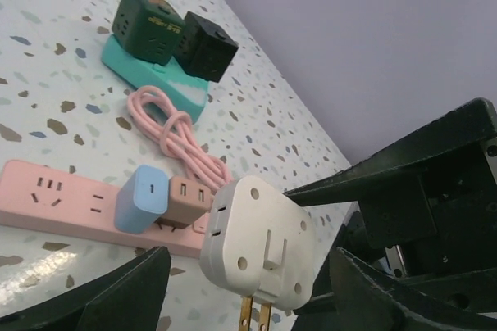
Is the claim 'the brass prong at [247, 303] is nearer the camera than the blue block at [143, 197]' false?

no

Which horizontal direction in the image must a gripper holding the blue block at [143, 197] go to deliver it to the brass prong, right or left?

right

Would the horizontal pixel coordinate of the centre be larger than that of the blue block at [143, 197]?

yes

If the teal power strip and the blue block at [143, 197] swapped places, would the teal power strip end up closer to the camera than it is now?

yes

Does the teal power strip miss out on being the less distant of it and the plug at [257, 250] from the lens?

yes

